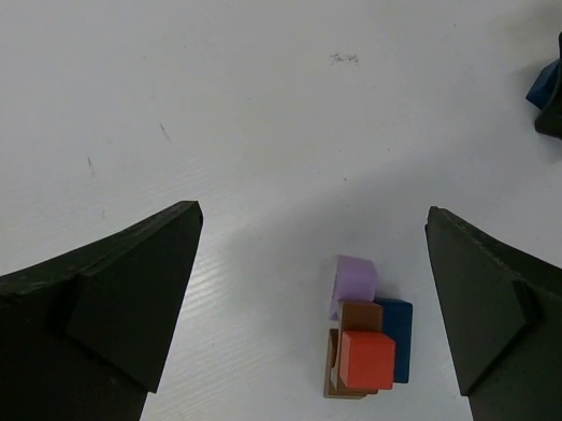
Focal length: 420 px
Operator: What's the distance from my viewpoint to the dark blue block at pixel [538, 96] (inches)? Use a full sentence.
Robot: The dark blue block at pixel [538, 96] lies at roughly 15.8 inches from the camera.
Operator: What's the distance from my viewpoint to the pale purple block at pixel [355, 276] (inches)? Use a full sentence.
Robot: The pale purple block at pixel [355, 276] lies at roughly 13.1 inches from the camera.
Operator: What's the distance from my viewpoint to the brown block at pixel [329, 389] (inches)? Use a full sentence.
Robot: The brown block at pixel [329, 389] lies at roughly 12.6 inches from the camera.
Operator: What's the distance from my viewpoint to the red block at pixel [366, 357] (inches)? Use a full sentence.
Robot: The red block at pixel [366, 357] lies at roughly 10.4 inches from the camera.
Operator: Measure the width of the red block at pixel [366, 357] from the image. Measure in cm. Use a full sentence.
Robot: Side to side, the width of the red block at pixel [366, 357] is about 3.4 centimeters.
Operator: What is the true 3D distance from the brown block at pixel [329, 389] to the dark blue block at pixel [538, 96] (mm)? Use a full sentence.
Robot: A straight line from the brown block at pixel [329, 389] to the dark blue block at pixel [538, 96] would be 322 millimeters long.
